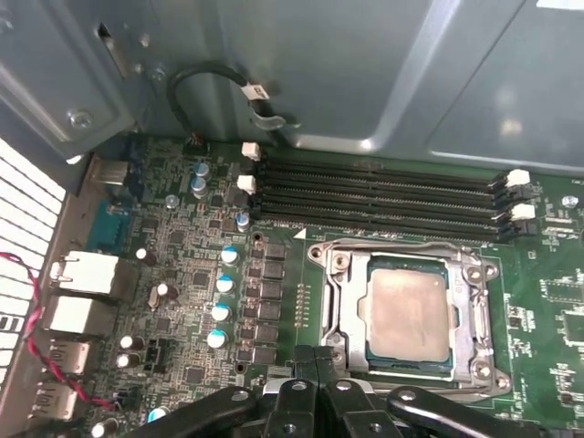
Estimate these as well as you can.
> What distance is the green circuit board at (182, 301) from the camera at (mm)?
182 mm
> is pixel (284, 131) further away than 100 mm from cam
Return a boolean.
true
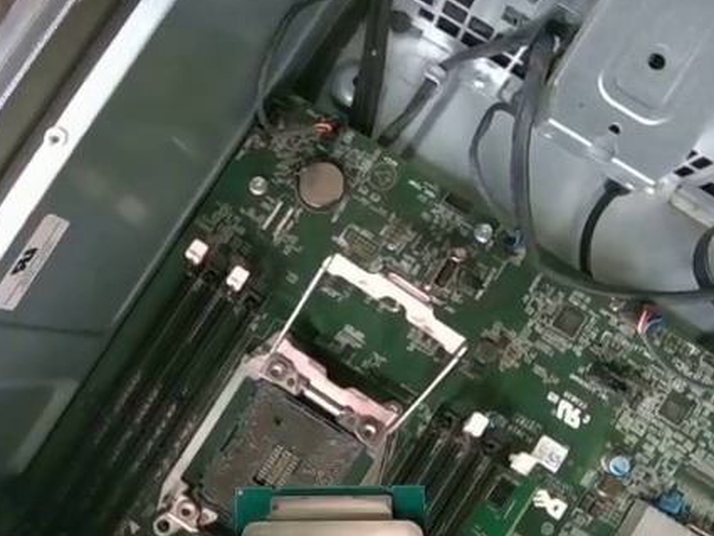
> What distance is the silver frame cover at (387, 323) from the camera at (mm)?
291 mm
> is pixel (315, 348) further away than 510 mm from cam
Return a boolean.
false
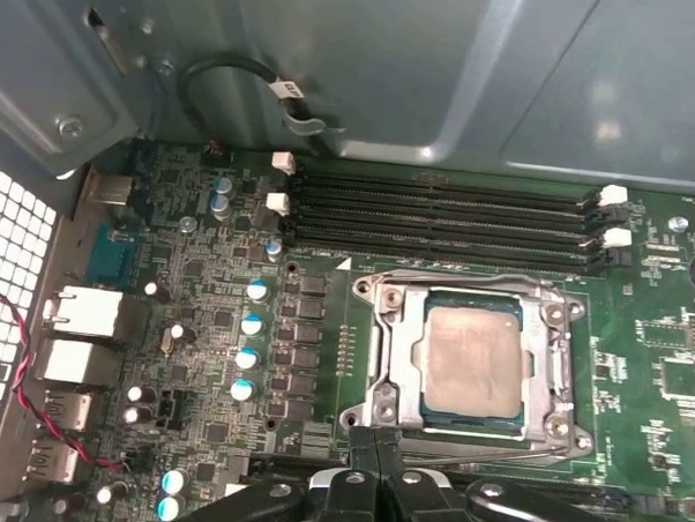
> What distance is the chip at (473, 359) from the camera at (mm)?
185 mm
> is pixel (684, 87) further away than 60 mm from cam
Return a boolean.
true
